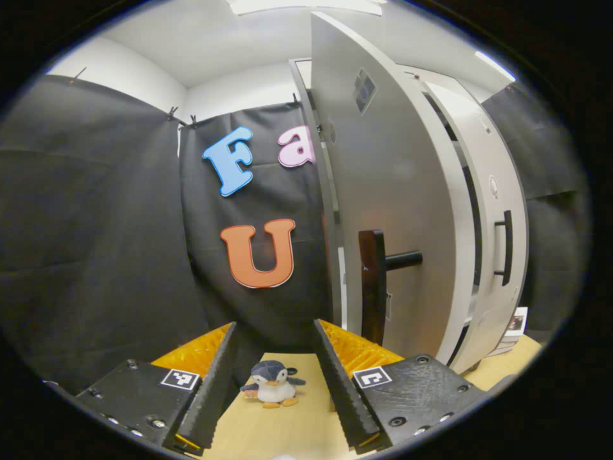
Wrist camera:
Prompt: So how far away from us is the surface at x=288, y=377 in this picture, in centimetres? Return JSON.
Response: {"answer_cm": 46.1}

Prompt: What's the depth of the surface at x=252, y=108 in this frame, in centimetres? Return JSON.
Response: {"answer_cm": 84.6}

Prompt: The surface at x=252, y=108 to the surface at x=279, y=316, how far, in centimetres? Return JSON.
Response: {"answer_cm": 116.6}

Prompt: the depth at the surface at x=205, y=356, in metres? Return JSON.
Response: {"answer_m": 0.076}

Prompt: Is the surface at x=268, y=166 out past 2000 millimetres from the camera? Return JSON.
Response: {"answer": false}

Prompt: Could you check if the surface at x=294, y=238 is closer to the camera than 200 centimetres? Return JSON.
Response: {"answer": true}

